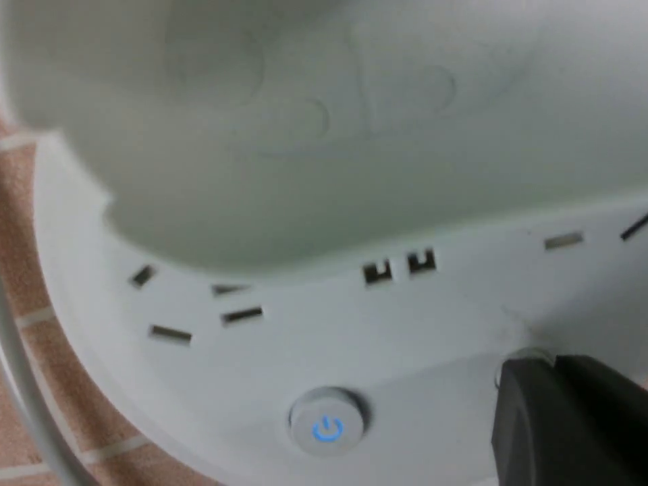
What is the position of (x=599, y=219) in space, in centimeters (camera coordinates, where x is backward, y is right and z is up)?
(-12.0, 5.4, 0.5)

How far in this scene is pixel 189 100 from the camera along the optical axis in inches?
4.17

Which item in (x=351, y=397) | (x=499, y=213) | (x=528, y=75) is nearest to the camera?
(x=499, y=213)

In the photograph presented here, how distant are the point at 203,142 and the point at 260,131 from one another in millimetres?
11

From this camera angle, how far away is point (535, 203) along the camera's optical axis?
0.201 feet

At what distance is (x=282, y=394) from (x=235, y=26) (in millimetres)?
72

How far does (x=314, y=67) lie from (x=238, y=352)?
56 millimetres

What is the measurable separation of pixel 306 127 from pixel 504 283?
50 millimetres

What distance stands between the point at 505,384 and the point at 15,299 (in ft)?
0.366

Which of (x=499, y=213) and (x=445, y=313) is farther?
(x=445, y=313)

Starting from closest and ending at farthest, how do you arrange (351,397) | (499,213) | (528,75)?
(499,213) → (528,75) → (351,397)

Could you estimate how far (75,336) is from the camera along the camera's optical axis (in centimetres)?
12.2

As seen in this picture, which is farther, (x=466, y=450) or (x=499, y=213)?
(x=466, y=450)

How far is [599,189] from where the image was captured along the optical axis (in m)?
0.060

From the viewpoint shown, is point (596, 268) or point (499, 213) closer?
point (499, 213)

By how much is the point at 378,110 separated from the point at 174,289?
5.0 cm

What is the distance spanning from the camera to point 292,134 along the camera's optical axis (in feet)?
0.361

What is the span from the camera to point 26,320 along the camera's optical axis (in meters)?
0.146

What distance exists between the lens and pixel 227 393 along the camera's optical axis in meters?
0.124

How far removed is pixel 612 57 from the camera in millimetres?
82

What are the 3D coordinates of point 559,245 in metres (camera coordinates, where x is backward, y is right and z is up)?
(-0.120, 0.046, 0.000)

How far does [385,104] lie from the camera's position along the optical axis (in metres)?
0.110

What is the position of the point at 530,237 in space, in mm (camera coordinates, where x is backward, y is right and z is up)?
(-119, 40, 1)
